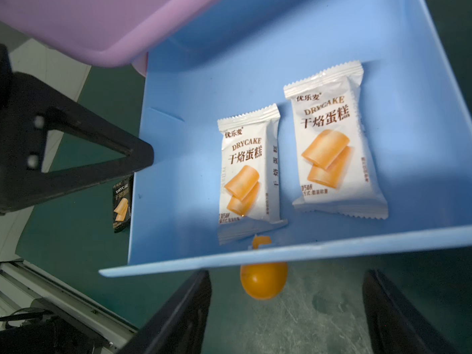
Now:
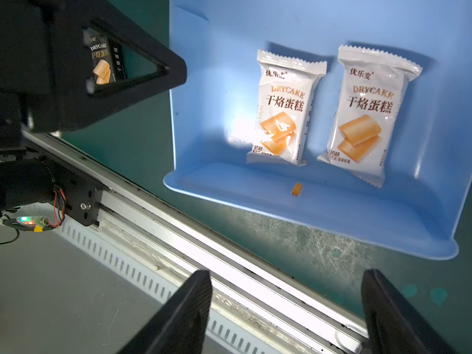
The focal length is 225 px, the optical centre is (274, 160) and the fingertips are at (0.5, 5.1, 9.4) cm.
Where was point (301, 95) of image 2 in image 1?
[258, 141]
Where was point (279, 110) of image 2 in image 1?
[241, 165]
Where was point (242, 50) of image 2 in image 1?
[210, 133]
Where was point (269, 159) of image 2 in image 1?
[242, 230]
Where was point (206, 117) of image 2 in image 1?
[177, 203]
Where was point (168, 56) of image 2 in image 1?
[133, 142]
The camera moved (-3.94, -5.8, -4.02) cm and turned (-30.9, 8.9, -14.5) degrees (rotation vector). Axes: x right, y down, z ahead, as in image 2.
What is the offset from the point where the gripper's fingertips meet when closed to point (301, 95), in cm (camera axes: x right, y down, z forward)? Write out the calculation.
In image 1: (258, 141)
Lens distortion: small
With the camera's turn undone = (258, 141) rotated by (30.9, -8.9, 14.5) degrees = (239, -13)
Disparity in y = -13 − 95 = -108 px
Pixels from centre = -13 − 160 = -173 px
Depth = (focal length × move down − pixels from centre × move ahead) / disparity = (225 × (-5.8) − (-173) × (-4.02)) / (-108) = (-1305 − 695.46) / (-108) = -2000.46 / (-108) = 18.5 cm
Right of the camera ≈ 2.2 cm
Down from the camera ≈ -5.0 cm
Offset = (right, down, depth) − fingertips = (2.2, -5.0, 18.5) − (0.5, 5.1, 9.4) = (1.7, -10.1, 9.1) cm
Is that point where the fingertips would close? no
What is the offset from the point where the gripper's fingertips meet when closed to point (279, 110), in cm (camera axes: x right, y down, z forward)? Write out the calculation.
In image 1: (241, 165)
Lens distortion: small
With the camera's turn undone = (241, 165) rotated by (30.9, -8.9, 14.5) degrees = (212, 14)
Disparity in y = 14 − 110 = -96 px
Pixels from centre = 14 − 160 = -146 px
Depth = (focal length × move down − pixels from centre × move ahead) / disparity = (225 × (-5.8) − (-146) × (-4.02)) / (-96) = (-1305 − 586.92) / (-96) = -1891.92 / (-96) = 19.7 cm
Right of the camera ≈ 0.4 cm
Down from the camera ≈ -4.1 cm
Offset = (right, down, depth) − fingertips = (0.4, -4.1, 19.7) − (0.5, 5.1, 9.4) = (-0.1, -9.2, 10.3) cm
Is that point where the fingertips would close? no
